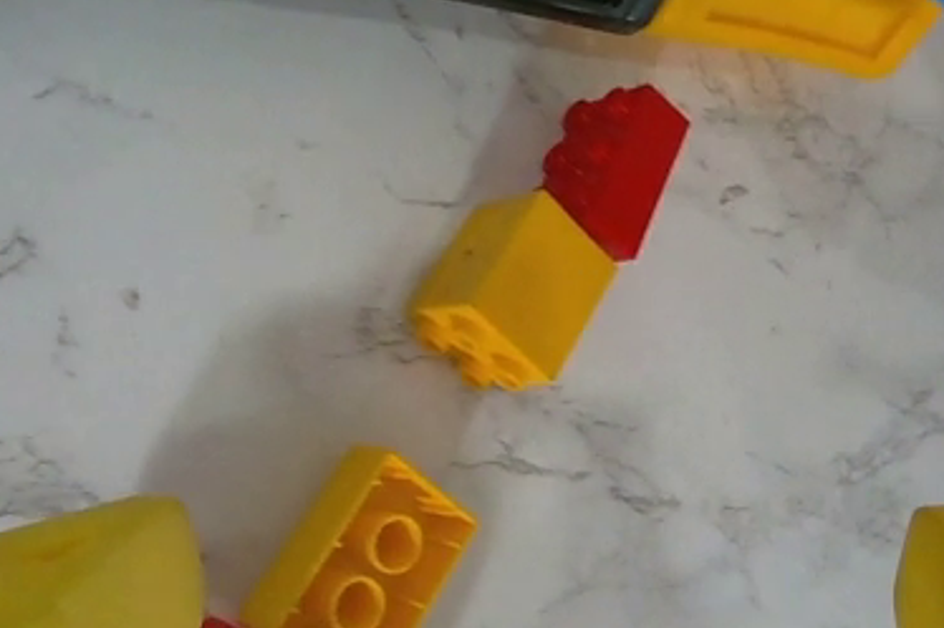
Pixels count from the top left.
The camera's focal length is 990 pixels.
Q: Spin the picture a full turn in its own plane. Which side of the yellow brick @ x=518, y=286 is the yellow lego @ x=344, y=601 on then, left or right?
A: left
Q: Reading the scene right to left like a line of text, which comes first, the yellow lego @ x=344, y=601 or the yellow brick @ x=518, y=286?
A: the yellow brick
